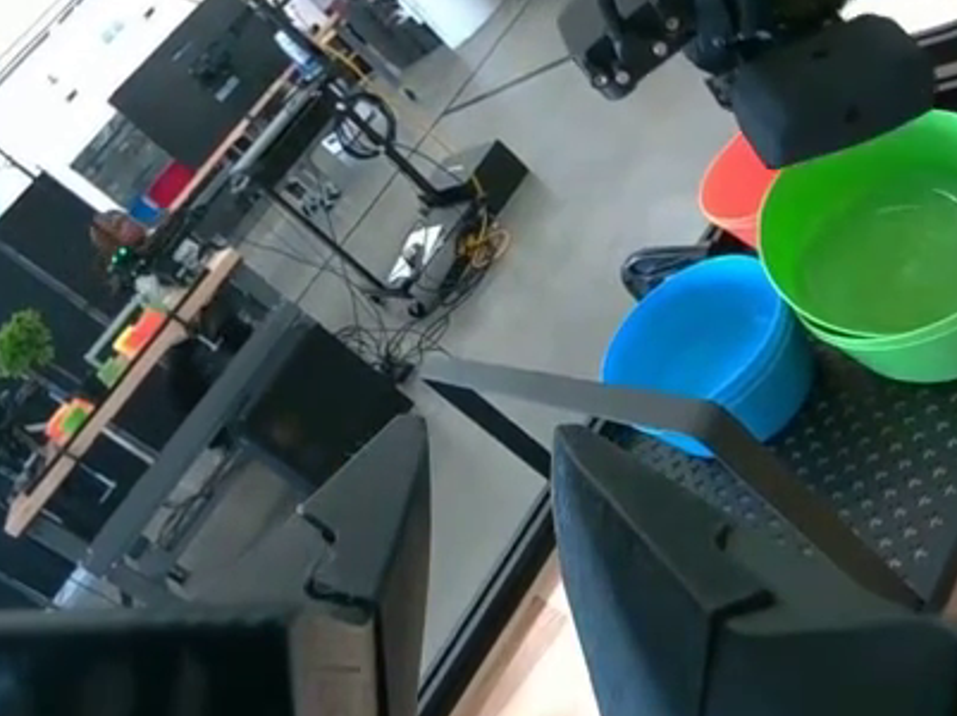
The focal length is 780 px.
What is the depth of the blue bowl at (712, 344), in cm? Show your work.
Physical size ~ 11.7 cm
Edge pixels: (638, 305), (813, 369)
Apparent size = sqrt((813 - 638)**2 + (369 - 305)**2) = 186 px
Depth = focal length * physical size / apparent size = 780 * 11.7 / 186 = 49.1 cm
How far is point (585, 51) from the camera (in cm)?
33.4
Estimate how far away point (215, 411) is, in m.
2.859
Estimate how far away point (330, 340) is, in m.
2.775
